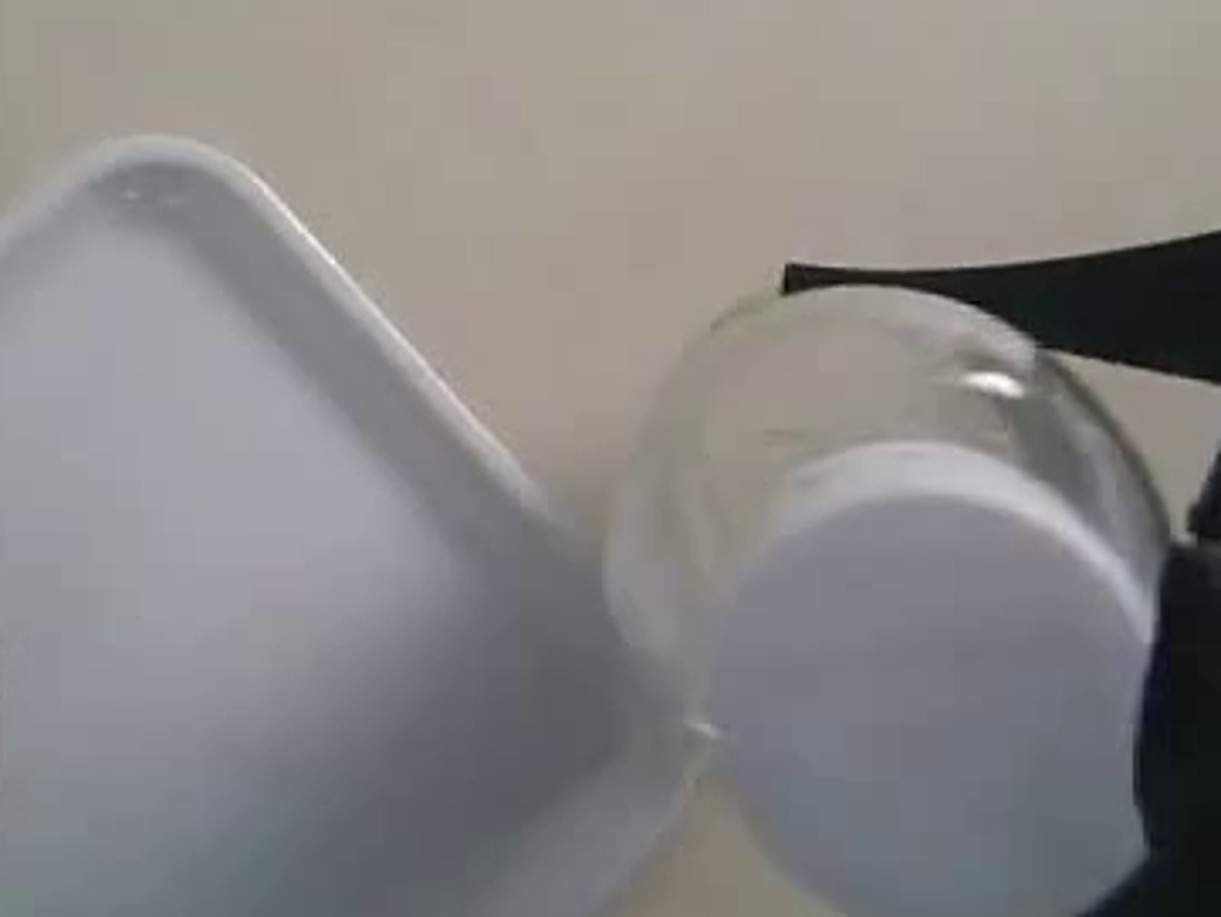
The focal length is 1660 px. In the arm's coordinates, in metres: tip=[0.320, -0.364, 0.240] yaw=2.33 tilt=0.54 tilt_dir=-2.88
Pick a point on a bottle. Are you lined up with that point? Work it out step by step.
Bottle: pixel (887, 546)
Where the gripper would land: (249, 486)
Error right in the image ≈ 0.035 m
Error up in the image ≈ 0.006 m, ignoring height (the point only appears below the landing spot because of the viewpoint)
Image right, in the arm's axes = (cos(yaw), sin(yaw)) = (cos(2.33), sin(2.33)) = (-0.688, 0.725)
Image up, in the arm's axes = (-sin(yaw), cos(yaw)) = (-0.725, -0.688)
Move = error right × image right + error up × image up = 0.035 × (-0.688, 0.725) + 0.006 × (-0.725, -0.688) = (-0.028, 0.021) m
New position = tip + move = (0.320, -0.364) + (-0.028, 0.021) = (0.292, -0.343) m
Length of the move = √((-0.028)² + 0.021²) = 0.035 m
Lined up (within 0.02 m)? 0.035 ≥ 0.02, so no
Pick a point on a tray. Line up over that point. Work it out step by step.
Tray: pixel (329, 756)
Where the gripper would land: (249, 486)
Error right in the image ≈ 0.018 m
Error up in the image ≈ -0.058 m
Image right, in the arm's axes = (cos(yaw), sin(yaw)) = (cos(2.33), sin(2.33)) = (-0.688, 0.725)
Image up, in the arm's axes = (-sin(yaw), cos(yaw)) = (-0.725, -0.688)
Move = error right × image right + error up × image up = 0.018 × (-0.688, 0.725) + (-0.058) × (-0.725, -0.688) = (0.030, 0.053) m
New position = tip + move = (0.320, -0.364) + (0.030, 0.053) = (0.350, -0.311) m
Length of the move = √(0.030² + 0.053²) = 0.061 m
Already lined up (within 0.02 m)? 0.061 ≥ 0.02, so no
